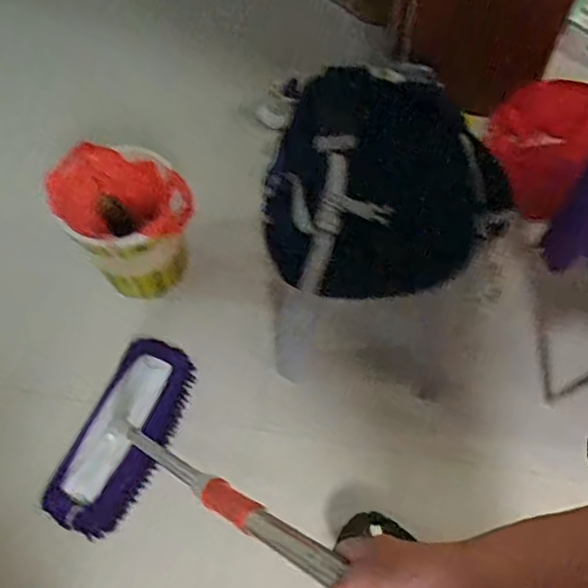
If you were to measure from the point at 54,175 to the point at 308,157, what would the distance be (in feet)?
2.02

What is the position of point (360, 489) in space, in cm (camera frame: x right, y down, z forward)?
(13.3, 39.1, 120.6)

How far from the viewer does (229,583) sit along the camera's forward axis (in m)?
1.15

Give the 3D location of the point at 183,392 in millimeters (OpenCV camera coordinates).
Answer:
(-232, 207, 1272)

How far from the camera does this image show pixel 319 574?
443mm

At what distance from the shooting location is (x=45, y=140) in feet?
7.53

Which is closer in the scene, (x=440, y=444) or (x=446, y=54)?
(x=440, y=444)

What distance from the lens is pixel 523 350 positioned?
4.335ft

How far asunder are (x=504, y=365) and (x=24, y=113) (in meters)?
1.97

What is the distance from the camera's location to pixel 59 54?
2.29 meters

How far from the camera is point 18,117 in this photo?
2.29 metres

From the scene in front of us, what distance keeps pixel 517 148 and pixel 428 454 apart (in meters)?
0.80

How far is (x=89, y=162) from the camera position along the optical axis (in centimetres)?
124.5

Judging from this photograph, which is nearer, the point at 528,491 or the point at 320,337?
the point at 528,491

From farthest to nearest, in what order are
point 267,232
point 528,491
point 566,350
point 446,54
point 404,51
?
1. point 404,51
2. point 446,54
3. point 566,350
4. point 528,491
5. point 267,232

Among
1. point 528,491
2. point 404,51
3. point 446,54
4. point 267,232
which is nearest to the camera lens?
point 267,232

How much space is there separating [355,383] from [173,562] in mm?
497

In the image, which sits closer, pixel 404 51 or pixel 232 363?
pixel 232 363

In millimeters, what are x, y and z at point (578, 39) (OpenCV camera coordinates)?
(832, -746, 1726)

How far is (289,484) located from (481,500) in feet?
1.25

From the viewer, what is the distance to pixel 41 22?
2.20 m

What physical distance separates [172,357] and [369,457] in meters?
0.46

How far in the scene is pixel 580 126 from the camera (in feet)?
4.53
